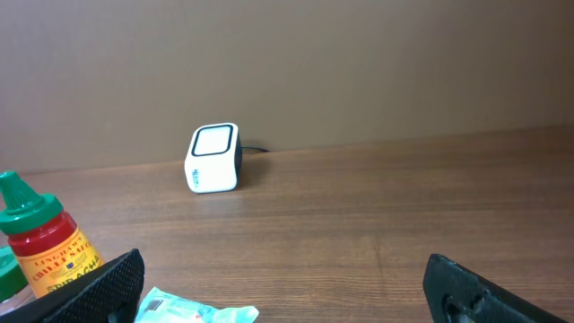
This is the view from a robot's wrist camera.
The bottle @ <56, 255> is located 0.234 metres from the end effector's fingertips.
